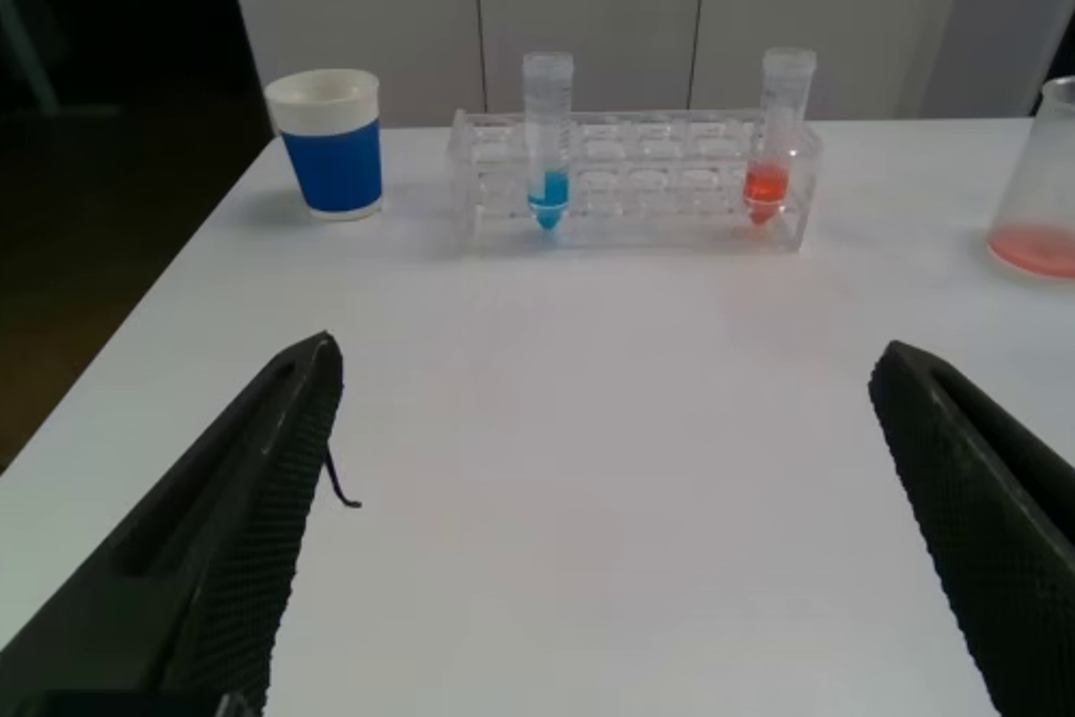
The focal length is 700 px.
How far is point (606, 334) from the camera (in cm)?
40.8
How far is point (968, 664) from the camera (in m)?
0.255
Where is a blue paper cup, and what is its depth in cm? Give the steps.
Position in the image: (322, 100)
Edges: (321, 69), (325, 218)
Span in the image = √((325 − 321)² + (218 − 69)²) = 149 px
Actual span ≈ 10.7 cm
Depth = focal length × actual span / span in the image = 700 × 10.7 / 149 = 50.3 cm
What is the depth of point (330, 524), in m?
0.309
